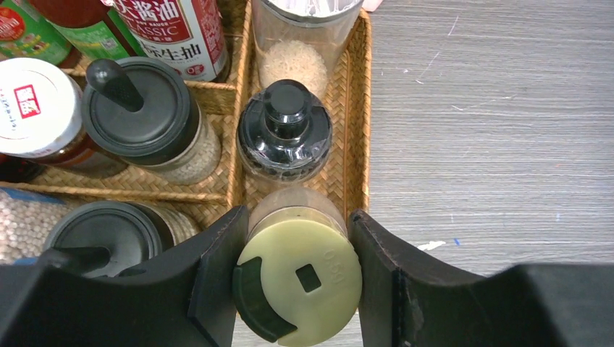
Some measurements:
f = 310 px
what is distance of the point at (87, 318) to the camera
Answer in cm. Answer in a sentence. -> Measured from the camera, the point at (87, 318) is 4.5 cm away.
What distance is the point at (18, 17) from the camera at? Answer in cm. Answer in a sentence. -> Relative to the camera, the point at (18, 17) sits at a depth of 22.2 cm.
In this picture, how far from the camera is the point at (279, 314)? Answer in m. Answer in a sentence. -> The point at (279, 314) appears at a camera distance of 0.110 m.
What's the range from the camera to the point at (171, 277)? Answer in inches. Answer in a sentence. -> Along the camera's viewing axis, the point at (171, 277) is 2.7 in out.
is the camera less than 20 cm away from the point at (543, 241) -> No
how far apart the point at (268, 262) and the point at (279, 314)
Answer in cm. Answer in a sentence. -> The 3D distance between the point at (268, 262) and the point at (279, 314) comes to 1.9 cm.
